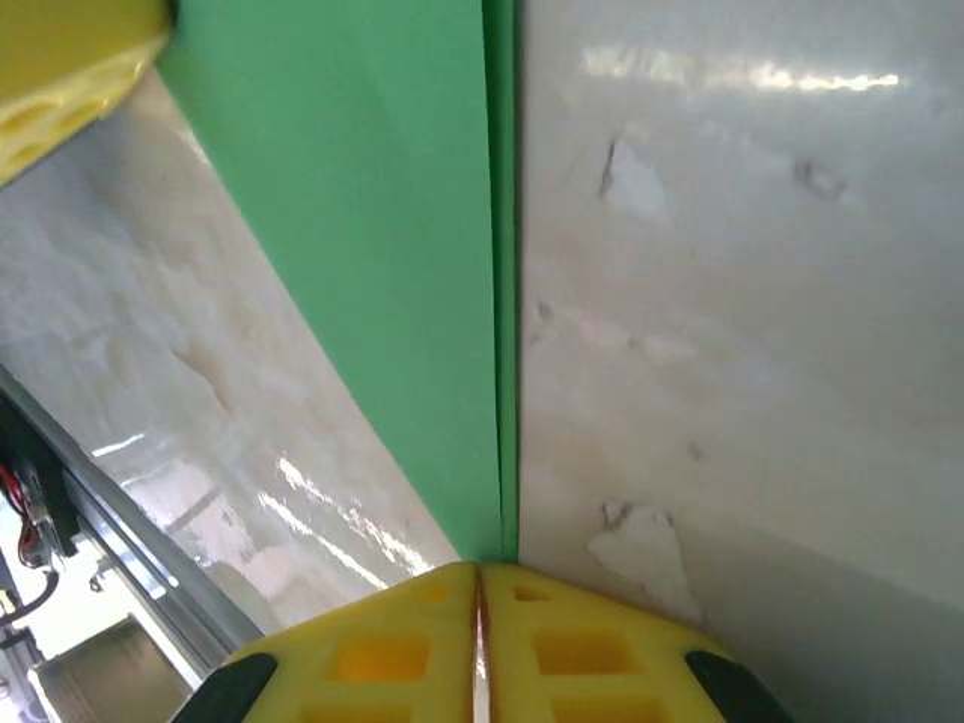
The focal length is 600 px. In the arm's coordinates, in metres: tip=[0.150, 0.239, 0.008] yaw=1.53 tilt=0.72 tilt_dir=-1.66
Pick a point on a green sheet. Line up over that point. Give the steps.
Green sheet: pixel (336, 112)
Spot straight below the gripper: (488, 590)
Offset right in the picture ≈ -0.025 m
Offset up in the picture ≈ 0.069 m
Picture right, in the arm's axes = (cos(yaw), sin(yaw)) = (cos(1.53), sin(1.53)) = (0.041, 0.999)
Picture up, in the arm's axes = (-sin(yaw), cos(yaw)) = (-0.999, 0.041)
Move = offset right × picture right + offset up × picture up = -0.025 × (0.041, 0.999) + 0.069 × (-0.999, 0.041) = (-0.070, -0.022) m
Target = tip + move = (0.150, 0.239) + (-0.070, -0.022) = (0.080, 0.217) m
Distance to move = √((-0.070)² + (-0.022)²) = 0.073 m
Already lined up (within 0.02 m)? 0.073 ≥ 0.02, so no
